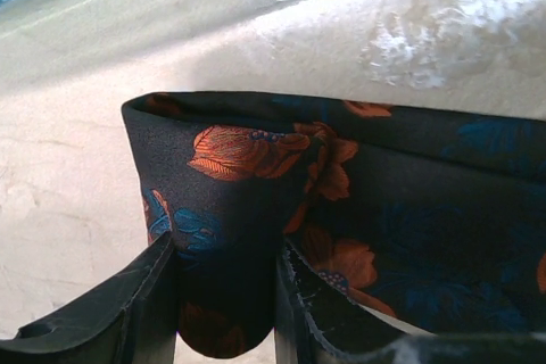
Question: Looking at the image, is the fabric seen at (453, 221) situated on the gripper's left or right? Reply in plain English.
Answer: In the photo, the fabric seen at (453, 221) is found to the right of the gripper.

